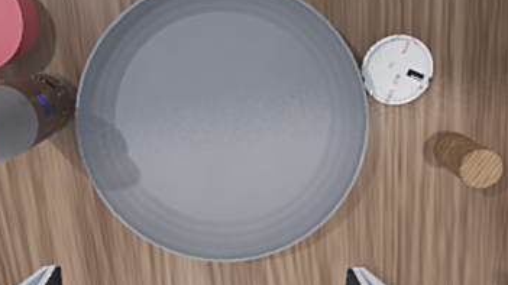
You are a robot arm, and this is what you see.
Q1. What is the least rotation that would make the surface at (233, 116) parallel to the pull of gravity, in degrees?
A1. 90 deg.

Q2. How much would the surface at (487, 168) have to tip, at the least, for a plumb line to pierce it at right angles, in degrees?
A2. 0 deg.

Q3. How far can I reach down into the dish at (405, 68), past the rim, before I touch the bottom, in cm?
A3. 0.7 cm.

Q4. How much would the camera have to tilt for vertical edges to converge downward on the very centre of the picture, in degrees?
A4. 15 deg.

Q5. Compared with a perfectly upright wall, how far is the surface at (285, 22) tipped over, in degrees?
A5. 51 deg.

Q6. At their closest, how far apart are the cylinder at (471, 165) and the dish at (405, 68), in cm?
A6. 4.2 cm.

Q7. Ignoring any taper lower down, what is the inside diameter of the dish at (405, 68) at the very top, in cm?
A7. 5.0 cm.

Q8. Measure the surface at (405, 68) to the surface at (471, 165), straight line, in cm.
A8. 8.8 cm.

